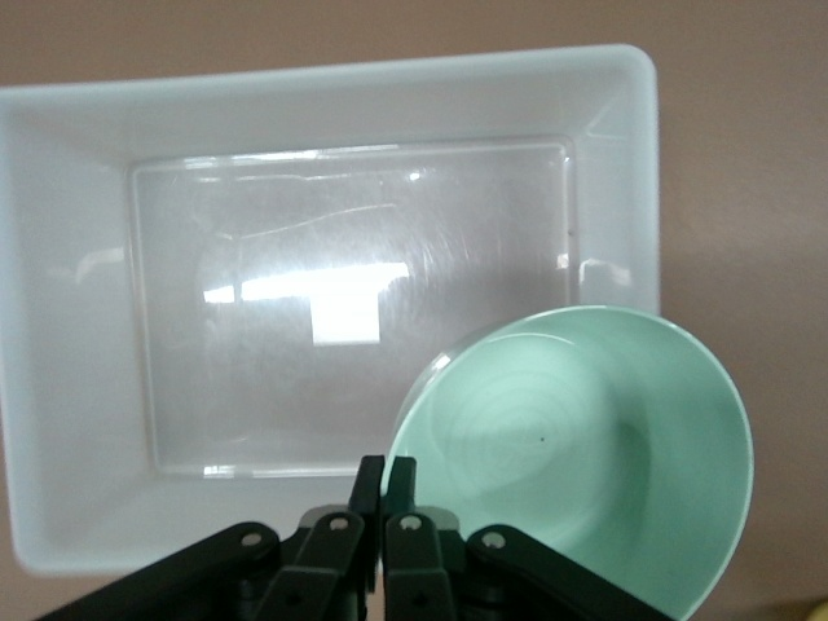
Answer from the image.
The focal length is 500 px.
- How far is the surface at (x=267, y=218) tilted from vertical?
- 89 degrees
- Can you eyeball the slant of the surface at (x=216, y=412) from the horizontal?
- 0 degrees
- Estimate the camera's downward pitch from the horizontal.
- 85 degrees
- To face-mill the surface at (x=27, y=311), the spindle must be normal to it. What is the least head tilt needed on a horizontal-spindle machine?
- 4 degrees
